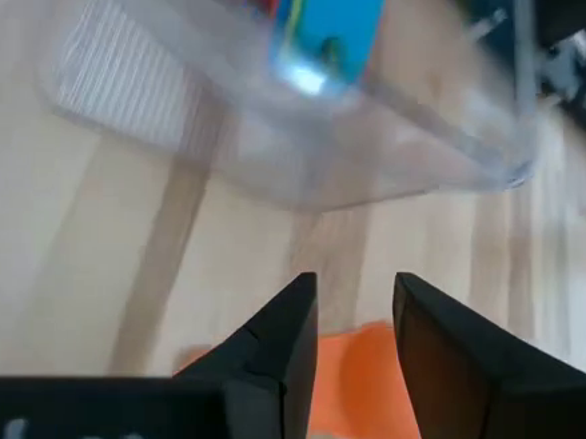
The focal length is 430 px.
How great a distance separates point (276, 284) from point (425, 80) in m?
0.18

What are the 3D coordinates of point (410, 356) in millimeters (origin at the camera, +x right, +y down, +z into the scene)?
(24, 28, 88)

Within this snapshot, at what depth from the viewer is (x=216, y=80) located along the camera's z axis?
0.630 feet

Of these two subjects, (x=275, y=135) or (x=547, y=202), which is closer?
(x=275, y=135)

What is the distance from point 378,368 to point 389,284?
52mm

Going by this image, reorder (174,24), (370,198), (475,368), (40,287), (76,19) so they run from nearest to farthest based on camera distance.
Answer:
1. (475,368)
2. (40,287)
3. (76,19)
4. (174,24)
5. (370,198)

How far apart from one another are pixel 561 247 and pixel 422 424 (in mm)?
333

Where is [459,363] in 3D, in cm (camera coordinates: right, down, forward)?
(2.6, 2.2, 6.5)

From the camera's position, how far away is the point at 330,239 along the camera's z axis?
0.689ft

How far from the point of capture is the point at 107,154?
16.0 centimetres

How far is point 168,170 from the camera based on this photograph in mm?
171

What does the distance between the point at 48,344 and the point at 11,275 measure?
0.079 feet

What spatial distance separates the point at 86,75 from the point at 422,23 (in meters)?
0.24

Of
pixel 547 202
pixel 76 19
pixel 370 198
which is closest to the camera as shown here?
pixel 76 19

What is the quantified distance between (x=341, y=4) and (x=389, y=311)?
14.6 centimetres

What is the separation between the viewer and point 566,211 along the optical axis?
0.37 meters

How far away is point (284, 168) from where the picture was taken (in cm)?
20.3

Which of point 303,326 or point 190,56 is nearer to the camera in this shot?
point 303,326

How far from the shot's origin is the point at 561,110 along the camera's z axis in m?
0.41

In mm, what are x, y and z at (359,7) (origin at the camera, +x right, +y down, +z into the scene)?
(25, -78, 157)

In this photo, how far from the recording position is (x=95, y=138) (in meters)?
0.16

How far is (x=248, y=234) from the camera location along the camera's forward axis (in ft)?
0.61

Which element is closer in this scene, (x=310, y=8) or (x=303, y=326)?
(x=303, y=326)
